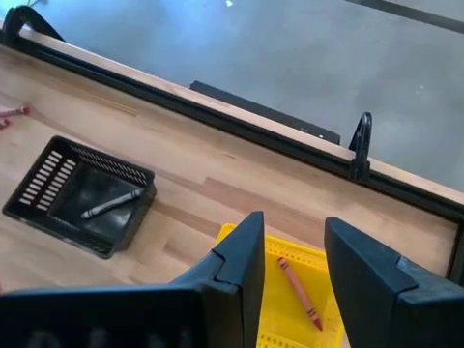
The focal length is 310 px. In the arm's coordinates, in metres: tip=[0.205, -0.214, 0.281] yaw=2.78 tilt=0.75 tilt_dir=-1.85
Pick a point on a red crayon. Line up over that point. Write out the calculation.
Red crayon: at (283, 264)
Spot straight below the gripper: (302, 281)
Error right in the picture ~ -0.021 m
Error up in the picture ~ 0.020 m
Picture right, in the arm's axes = (cos(yaw), sin(yaw)) = (cos(2.78), sin(2.78)) = (-0.935, 0.354)
Picture up, in the arm's axes = (-sin(yaw), cos(yaw)) = (-0.354, -0.935)
Move = error right * picture right + error up * picture up = -0.021 * (-0.935, 0.354) + 0.020 * (-0.354, -0.935) = (0.013, -0.026) m
Target = tip + move = (0.205, -0.214) + (0.013, -0.026) = (0.218, -0.240) m
Length of the move = sqrt(0.013**2 + (-0.026)**2) = 0.029 m
Lined up to begin with (within 0.02 m)? 0.029 >= 0.02, so no
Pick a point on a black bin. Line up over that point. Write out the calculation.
Black bin: at (77, 177)
Spot straight below the gripper: (302, 281)
Error right in the picture ~ -0.308 m
Error up in the picture ~ 0.137 m
Picture right, in the arm's axes = (cos(yaw), sin(yaw)) = (cos(2.78), sin(2.78)) = (-0.935, 0.354)
Picture up, in the arm's axes = (-sin(yaw), cos(yaw)) = (-0.354, -0.935)
Move = error right * picture right + error up * picture up = -0.308 * (-0.935, 0.354) + 0.137 * (-0.354, -0.935) = (0.239, -0.237) m
Target = tip + move = (0.205, -0.214) + (0.239, -0.237) = (0.444, -0.451) m
Length of the move = sqrt(0.239**2 + (-0.237)**2) = 0.337 m
Lined up to begin with (within 0.02 m)? 0.337 >= 0.02, so no
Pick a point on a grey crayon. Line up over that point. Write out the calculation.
Grey crayon: at (107, 206)
Spot straight below the gripper: (302, 281)
Error right in the picture ~ -0.256 m
Error up in the picture ~ 0.094 m
Picture right, in the arm's axes = (cos(yaw), sin(yaw)) = (cos(2.78), sin(2.78)) = (-0.935, 0.354)
Picture up, in the arm's axes = (-sin(yaw), cos(yaw)) = (-0.354, -0.935)
Move = error right * picture right + error up * picture up = -0.256 * (-0.935, 0.354) + 0.094 * (-0.354, -0.935) = (0.206, -0.179) m
Target = tip + move = (0.205, -0.214) + (0.206, -0.179) = (0.411, -0.393) m
Length of the move = sqrt(0.206**2 + (-0.179)**2) = 0.273 m
Lined up to begin with (within 0.02 m)? 0.273 >= 0.02, so no
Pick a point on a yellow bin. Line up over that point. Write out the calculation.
Yellow bin: at (288, 330)
Spot straight below the gripper: (302, 281)
Error right in the picture ~ -0.017 m
Error up in the picture ~ -0.054 m
Picture right, in the arm's axes = (cos(yaw), sin(yaw)) = (cos(2.78), sin(2.78)) = (-0.935, 0.354)
Picture up, in the arm's axes = (-sin(yaw), cos(yaw)) = (-0.354, -0.935)
Move = error right * picture right + error up * picture up = -0.017 * (-0.935, 0.354) + (-0.054) * (-0.354, -0.935) = (0.035, 0.044) m
Target = tip + move = (0.205, -0.214) + (0.035, 0.044) = (0.240, -0.170) m
Length of the move = sqrt(0.035**2 + 0.044**2) = 0.056 m
Lined up to begin with (within 0.02 m)? 0.056 >= 0.02, so no
